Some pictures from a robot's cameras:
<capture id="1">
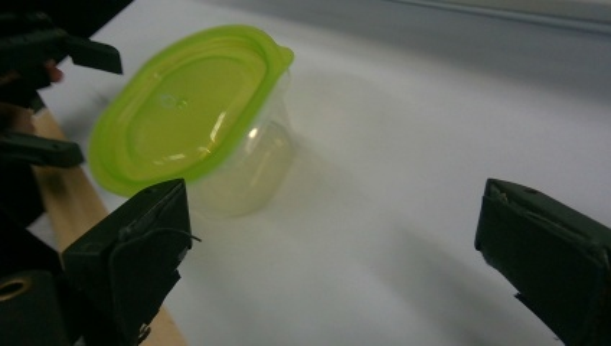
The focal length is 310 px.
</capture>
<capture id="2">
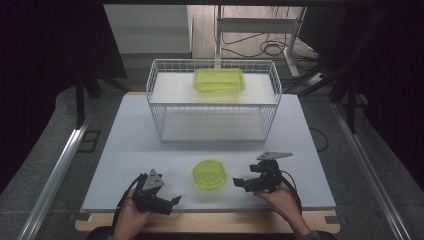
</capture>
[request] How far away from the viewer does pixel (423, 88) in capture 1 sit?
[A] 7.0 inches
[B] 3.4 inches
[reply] [A]
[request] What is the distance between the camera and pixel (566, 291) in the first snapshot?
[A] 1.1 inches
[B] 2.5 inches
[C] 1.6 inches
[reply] [B]
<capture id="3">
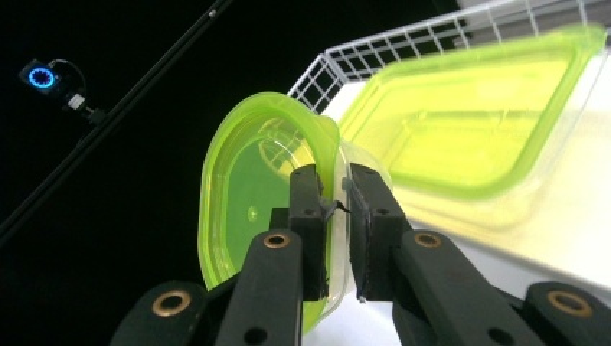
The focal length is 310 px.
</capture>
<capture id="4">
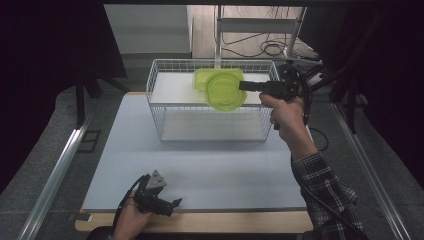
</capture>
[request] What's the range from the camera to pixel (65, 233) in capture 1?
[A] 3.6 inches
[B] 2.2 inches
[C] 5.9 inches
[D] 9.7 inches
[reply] [D]
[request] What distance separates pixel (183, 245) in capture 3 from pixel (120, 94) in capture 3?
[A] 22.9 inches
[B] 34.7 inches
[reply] [A]
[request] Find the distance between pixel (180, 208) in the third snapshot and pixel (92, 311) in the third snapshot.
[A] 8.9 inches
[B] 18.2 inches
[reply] [B]
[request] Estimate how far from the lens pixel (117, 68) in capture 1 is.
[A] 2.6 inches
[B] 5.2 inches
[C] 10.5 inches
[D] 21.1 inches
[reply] [C]
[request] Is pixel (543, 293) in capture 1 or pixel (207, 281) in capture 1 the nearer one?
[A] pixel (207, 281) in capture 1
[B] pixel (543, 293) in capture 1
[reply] [B]
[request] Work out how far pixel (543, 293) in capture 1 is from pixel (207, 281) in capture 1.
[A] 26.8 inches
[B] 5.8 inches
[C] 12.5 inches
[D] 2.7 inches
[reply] [B]
